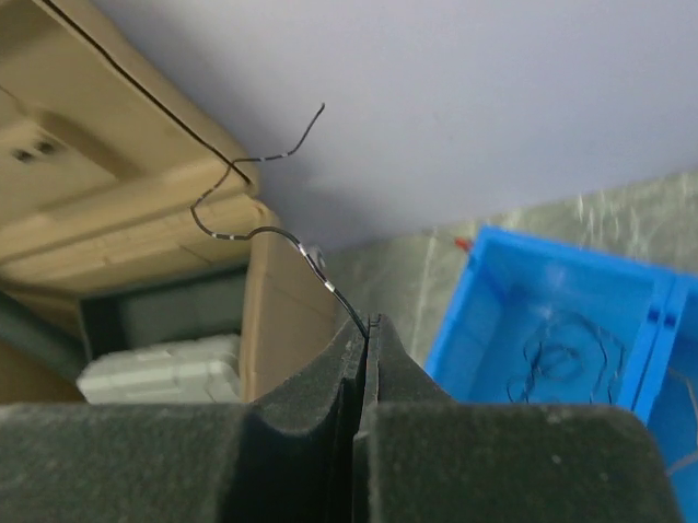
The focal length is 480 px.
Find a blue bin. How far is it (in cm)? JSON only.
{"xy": [555, 301], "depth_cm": 46.2}
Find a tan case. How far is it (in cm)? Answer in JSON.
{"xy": [71, 153], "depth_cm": 42.0}
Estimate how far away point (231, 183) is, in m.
0.442
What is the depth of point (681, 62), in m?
0.352
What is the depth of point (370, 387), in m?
0.085
